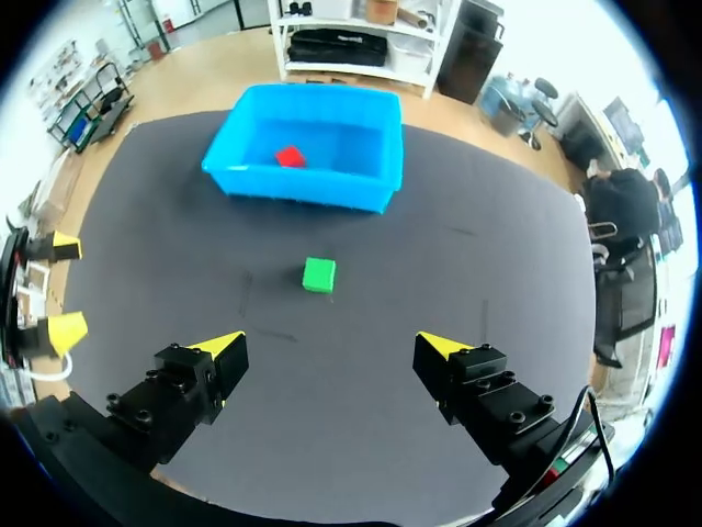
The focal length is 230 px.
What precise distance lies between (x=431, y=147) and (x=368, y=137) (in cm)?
10.5

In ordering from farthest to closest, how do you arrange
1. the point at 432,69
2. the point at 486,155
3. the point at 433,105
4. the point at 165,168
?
the point at 433,105, the point at 432,69, the point at 486,155, the point at 165,168

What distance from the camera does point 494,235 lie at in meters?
0.28

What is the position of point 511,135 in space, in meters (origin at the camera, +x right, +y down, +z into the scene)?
(1.408, -0.980, 1.306)

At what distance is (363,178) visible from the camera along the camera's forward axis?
0.723 feet

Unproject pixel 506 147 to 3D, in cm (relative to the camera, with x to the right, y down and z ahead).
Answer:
(126.4, -81.8, 127.3)

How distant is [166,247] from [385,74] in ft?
5.63

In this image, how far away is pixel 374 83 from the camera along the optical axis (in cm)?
137.7

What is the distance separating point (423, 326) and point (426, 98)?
5.786ft

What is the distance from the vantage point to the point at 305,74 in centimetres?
134.5

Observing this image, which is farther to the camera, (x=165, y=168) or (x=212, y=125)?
(x=212, y=125)

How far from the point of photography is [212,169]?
8.75 inches

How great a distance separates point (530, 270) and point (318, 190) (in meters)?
0.34

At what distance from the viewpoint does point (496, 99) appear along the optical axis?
1.17m

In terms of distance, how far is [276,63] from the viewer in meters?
1.48

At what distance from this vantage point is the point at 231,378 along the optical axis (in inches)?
3.22

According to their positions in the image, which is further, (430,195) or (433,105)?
(433,105)

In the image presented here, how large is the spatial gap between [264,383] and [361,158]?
318mm

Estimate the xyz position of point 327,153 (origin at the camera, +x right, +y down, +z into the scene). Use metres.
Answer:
(-0.016, -0.148, 0.311)

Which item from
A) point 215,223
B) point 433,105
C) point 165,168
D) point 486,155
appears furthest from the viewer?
point 433,105

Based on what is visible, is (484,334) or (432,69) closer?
(484,334)

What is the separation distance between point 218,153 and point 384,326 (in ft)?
0.94

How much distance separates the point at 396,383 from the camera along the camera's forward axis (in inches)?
9.06
